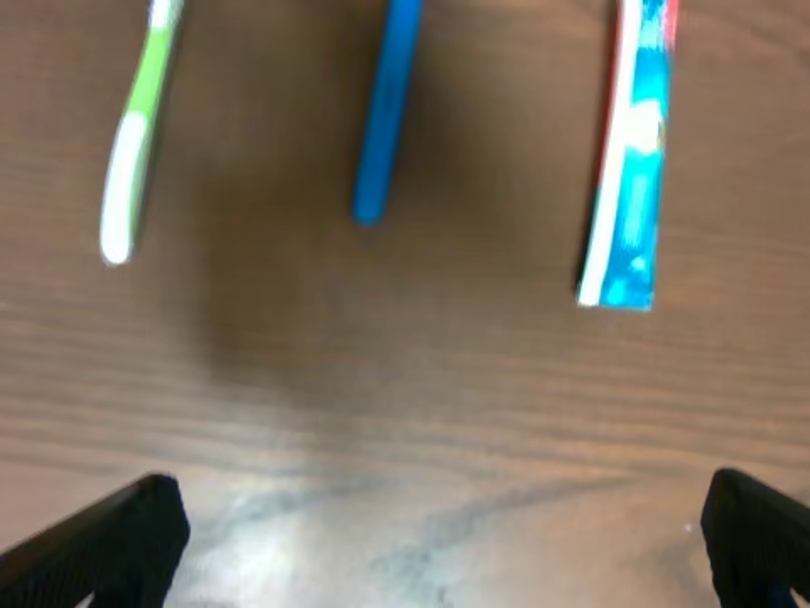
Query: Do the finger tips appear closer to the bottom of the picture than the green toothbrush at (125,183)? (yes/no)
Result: Yes.
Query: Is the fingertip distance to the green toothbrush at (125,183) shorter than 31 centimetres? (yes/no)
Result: Yes.
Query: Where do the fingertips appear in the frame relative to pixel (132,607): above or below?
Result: Above.
